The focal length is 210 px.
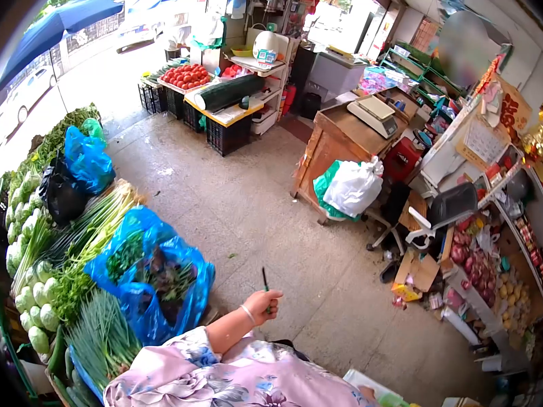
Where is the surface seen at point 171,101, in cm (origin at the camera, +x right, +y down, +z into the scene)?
(-113.9, -114.9, 196.1)

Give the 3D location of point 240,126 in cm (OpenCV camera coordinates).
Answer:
(-27.4, -67.4, 172.3)

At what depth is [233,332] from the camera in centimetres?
36.8

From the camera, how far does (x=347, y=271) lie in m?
1.456

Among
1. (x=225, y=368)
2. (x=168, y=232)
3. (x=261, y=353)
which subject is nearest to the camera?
(x=225, y=368)

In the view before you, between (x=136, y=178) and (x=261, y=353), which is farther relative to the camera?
(x=136, y=178)

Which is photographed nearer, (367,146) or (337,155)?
(367,146)

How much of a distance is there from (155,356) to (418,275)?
1.691m

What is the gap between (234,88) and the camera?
154.0 cm

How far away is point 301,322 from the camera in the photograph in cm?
121.1

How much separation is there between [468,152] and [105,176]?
2405mm

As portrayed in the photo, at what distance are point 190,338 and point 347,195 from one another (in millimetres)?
1068

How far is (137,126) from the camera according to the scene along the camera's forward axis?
2053 millimetres

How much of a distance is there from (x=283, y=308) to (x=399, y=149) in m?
1.919

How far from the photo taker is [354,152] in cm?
107.8

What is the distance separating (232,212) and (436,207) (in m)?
1.697

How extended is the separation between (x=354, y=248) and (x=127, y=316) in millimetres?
1582

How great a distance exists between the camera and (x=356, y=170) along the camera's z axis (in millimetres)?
1055

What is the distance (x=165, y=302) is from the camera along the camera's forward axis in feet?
1.840

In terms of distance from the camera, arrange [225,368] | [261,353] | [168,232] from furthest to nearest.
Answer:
[168,232]
[261,353]
[225,368]

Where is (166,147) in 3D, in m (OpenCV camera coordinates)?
(-1.089, -0.583, 1.903)

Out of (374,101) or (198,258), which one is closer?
(198,258)

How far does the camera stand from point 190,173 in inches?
69.70
